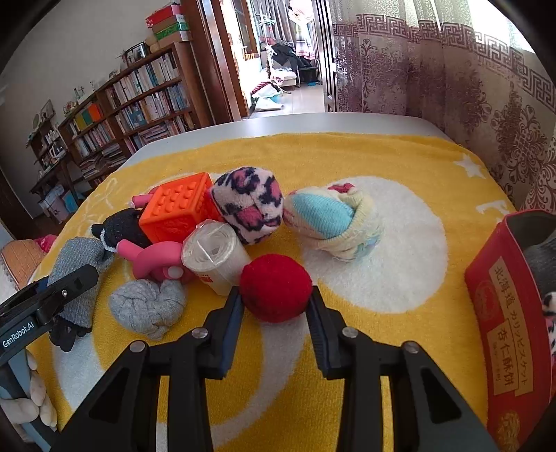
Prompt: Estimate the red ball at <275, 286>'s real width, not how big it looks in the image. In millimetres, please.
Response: 38 mm

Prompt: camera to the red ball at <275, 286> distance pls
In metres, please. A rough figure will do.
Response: 0.10 m

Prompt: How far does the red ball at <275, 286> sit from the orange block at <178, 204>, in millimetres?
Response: 101 mm

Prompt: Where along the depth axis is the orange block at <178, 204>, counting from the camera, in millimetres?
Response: 152 mm

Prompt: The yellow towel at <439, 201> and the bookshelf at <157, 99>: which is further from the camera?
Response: the bookshelf

